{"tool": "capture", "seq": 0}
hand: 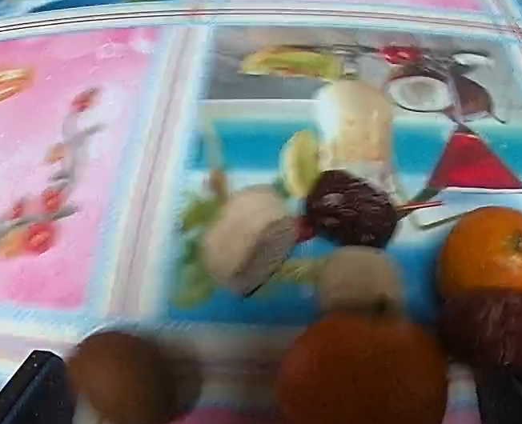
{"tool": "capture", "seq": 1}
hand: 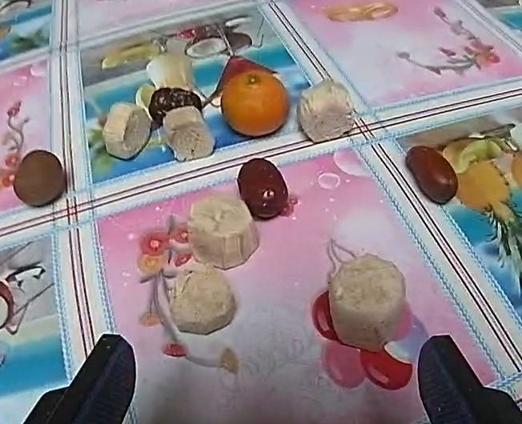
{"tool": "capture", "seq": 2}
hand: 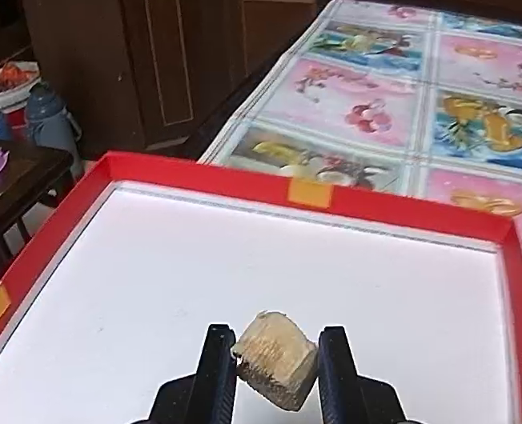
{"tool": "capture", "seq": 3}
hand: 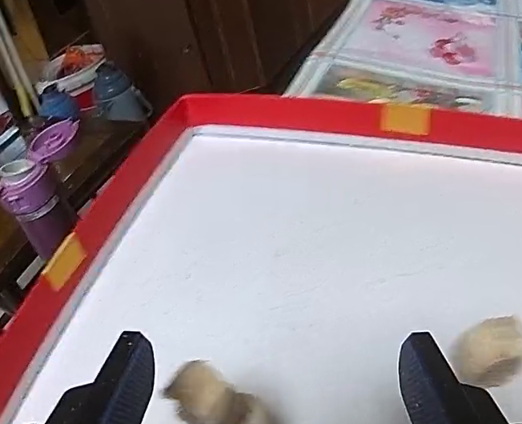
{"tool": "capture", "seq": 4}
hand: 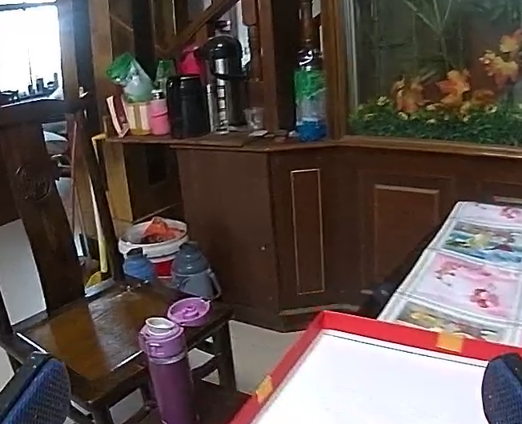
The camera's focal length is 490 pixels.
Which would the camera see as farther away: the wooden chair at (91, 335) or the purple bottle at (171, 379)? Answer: wooden chair
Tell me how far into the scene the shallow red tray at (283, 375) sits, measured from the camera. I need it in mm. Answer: 427
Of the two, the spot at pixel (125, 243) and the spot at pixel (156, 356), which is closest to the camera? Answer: spot at pixel (156, 356)
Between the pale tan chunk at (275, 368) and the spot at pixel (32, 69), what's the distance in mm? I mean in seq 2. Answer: 1868
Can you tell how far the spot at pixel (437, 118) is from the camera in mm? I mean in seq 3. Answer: 250
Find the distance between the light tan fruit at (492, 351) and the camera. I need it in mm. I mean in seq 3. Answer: 148
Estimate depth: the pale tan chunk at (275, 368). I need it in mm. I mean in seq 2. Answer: 106
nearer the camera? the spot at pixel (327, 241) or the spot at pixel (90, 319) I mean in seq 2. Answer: spot at pixel (90, 319)
